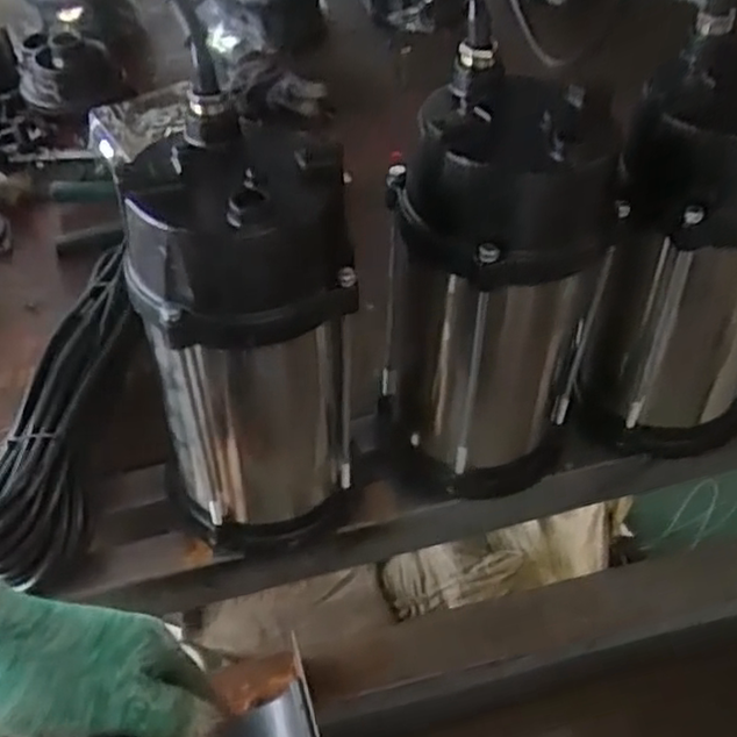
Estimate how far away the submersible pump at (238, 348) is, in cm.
49.1
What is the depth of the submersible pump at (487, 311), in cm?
52.2
